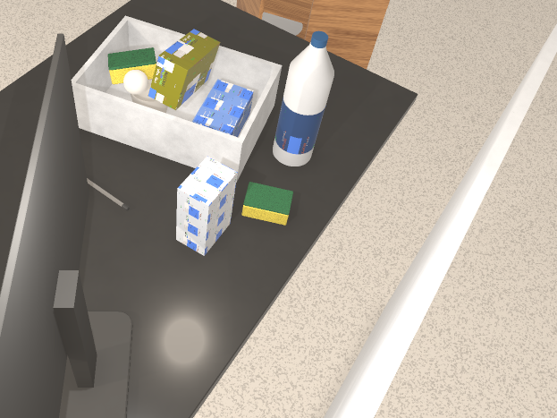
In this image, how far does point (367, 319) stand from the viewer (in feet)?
7.112

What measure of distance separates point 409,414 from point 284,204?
1103 mm

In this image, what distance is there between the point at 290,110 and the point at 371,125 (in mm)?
303

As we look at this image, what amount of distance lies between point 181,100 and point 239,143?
166 millimetres

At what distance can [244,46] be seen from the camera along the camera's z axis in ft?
5.101

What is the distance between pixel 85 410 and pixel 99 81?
2.362 feet

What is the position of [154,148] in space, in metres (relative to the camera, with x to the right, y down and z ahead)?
(-0.264, -0.129, 1.276)

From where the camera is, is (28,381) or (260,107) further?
(260,107)

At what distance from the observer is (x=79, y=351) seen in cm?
85.1

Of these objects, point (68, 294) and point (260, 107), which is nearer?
point (68, 294)

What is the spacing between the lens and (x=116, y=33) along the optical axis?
1330mm

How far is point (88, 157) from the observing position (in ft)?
4.126

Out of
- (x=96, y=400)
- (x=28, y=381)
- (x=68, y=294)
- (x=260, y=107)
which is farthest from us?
(x=260, y=107)

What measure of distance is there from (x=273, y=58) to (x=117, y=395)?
3.040ft

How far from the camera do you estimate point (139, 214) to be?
1190mm

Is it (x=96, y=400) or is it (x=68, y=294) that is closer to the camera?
(x=68, y=294)

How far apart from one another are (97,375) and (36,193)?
438mm

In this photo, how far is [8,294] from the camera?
21.57 inches

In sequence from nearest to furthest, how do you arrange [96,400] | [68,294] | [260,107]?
[68,294] → [96,400] → [260,107]

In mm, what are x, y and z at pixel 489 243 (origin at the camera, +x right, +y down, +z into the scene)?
(840, 139, 2462)

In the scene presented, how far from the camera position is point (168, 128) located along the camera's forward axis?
1216 mm

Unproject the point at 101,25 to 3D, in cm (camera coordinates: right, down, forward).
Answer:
(-45.1, -46.7, 152.4)

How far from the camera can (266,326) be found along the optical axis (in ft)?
6.865
